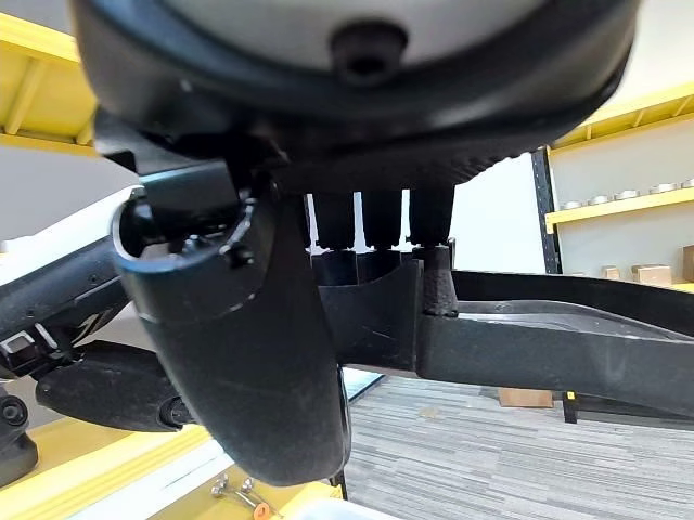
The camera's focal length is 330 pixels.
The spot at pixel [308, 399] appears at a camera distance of 0.070 m.
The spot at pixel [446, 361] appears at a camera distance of 0.089 m.
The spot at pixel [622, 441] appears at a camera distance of 1.232 m.
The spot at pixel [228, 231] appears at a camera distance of 0.058 m.
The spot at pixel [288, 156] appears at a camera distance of 0.058 m.
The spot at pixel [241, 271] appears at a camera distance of 0.056 m.
